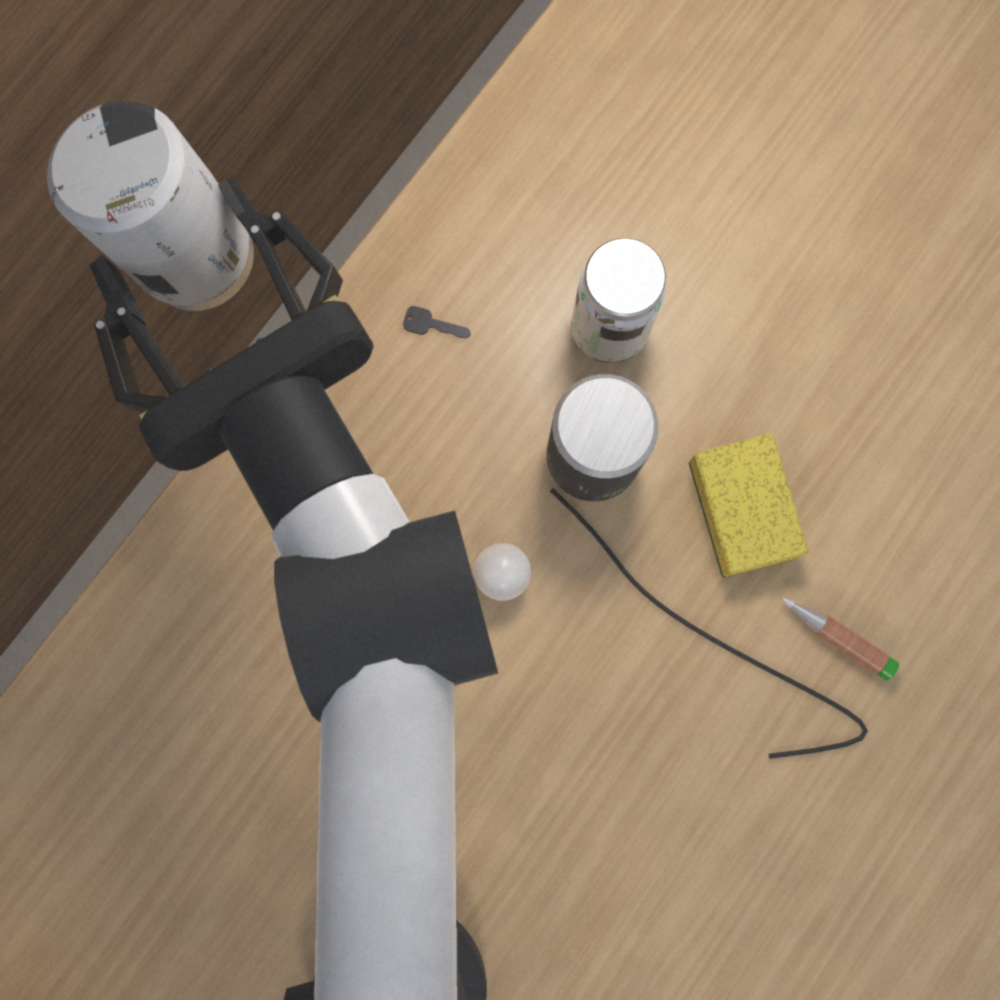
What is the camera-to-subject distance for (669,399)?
0.902 meters

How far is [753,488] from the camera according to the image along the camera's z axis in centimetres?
85.7

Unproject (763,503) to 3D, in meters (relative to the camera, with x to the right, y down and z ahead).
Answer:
(0.198, 0.003, 0.855)

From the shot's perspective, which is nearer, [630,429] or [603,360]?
[630,429]

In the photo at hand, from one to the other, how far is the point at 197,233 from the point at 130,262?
0.043 metres

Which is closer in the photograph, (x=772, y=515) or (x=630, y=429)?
(x=630, y=429)

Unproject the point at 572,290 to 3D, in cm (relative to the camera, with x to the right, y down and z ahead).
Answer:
(5.8, -16.9, 91.6)

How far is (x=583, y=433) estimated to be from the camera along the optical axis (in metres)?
0.785

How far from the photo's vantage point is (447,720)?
0.602 metres

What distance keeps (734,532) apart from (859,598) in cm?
11.7

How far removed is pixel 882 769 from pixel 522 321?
44.3 centimetres

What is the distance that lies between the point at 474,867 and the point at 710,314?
0.467 metres

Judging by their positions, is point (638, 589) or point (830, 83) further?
point (830, 83)

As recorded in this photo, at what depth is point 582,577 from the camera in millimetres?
879

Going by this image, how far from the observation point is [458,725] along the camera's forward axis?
2.824 feet

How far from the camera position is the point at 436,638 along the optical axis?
58.9 cm

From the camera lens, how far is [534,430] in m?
0.898

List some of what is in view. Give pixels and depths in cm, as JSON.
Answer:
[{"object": "can", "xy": [601, 437], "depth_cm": 78.4}, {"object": "marker", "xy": [847, 642], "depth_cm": 85.4}]
